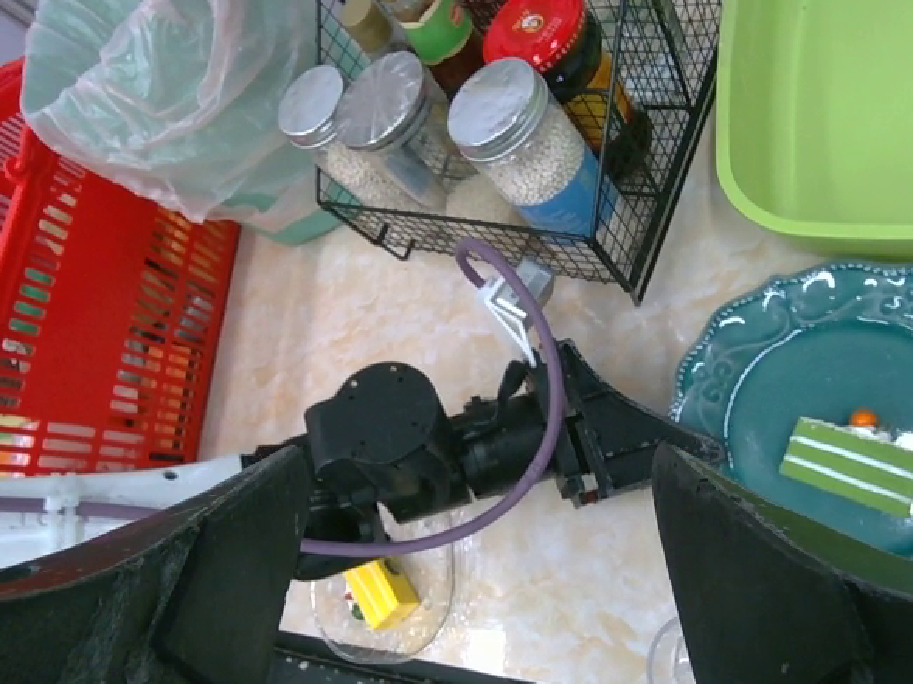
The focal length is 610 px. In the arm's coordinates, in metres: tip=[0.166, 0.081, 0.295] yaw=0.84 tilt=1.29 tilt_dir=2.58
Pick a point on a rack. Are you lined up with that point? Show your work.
Rack: pixel (660, 39)
Where the gripper would land, going straight down: (711, 551)
Gap right in the picture ≈ 0.029 m (as if seen from straight overhead; perspective puts the point's pixel left of the landing spot)
Gap up in the picture ≈ 0.302 m
Picture right, in the arm's axes = (cos(yaw), sin(yaw)) = (cos(0.84), sin(0.84)) = (0.667, 0.745)
Picture up, in the arm's axes = (-sin(yaw), cos(yaw)) = (-0.745, 0.667)
Move = gap right × picture right + gap up × picture up = 0.029 × (0.667, 0.745) + 0.302 × (-0.745, 0.667) = (-0.206, 0.223) m
Target = tip + move = (0.166, 0.081) + (-0.206, 0.223) = (-0.040, 0.304) m
Distance to move = √((-0.206)² + 0.223²) = 0.304 m
Lined up (within 0.02 m)? 0.304 ≥ 0.02, so no
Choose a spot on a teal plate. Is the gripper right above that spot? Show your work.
Teal plate: pixel (833, 338)
Where the gripper would land, going straight down: (711, 551)
Gap right in the picture ≈ 0.090 m
Gap up in the picture ≈ 0.121 m
Picture right, in the arm's axes = (cos(yaw), sin(yaw)) = (cos(0.84), sin(0.84)) = (0.667, 0.745)
Picture up, in the arm's axes = (-sin(yaw), cos(yaw)) = (-0.745, 0.667)
Move = gap right × picture right + gap up × picture up = 0.090 × (0.667, 0.745) + 0.121 × (-0.745, 0.667) = (-0.030, 0.148) m
Target = tip + move = (0.166, 0.081) + (-0.030, 0.148) = (0.136, 0.229) m
Distance to move = √((-0.030)² + 0.148²) = 0.151 m
Lined up (within 0.02 m)? 0.151 ≥ 0.02, so no
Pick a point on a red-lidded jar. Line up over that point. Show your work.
Red-lidded jar: pixel (547, 31)
Where the gripper would land, going straight down: (711, 551)
Gap right in the picture ≈ -0.022 m
Gap up in the picture ≈ 0.272 m
Picture right, in the arm's axes = (cos(yaw), sin(yaw)) = (cos(0.84), sin(0.84)) = (0.667, 0.745)
Picture up, in the arm's axes = (-sin(yaw), cos(yaw)) = (-0.745, 0.667)
Move = gap right × picture right + gap up × picture up = -0.022 × (0.667, 0.745) + 0.272 × (-0.745, 0.667) = (-0.217, 0.165) m
Target = tip + move = (0.166, 0.081) + (-0.217, 0.165) = (-0.051, 0.246) m
Distance to move = √((-0.217)² + 0.165²) = 0.273 m
Already lined up (within 0.02 m)? 0.273 ≥ 0.02, so no
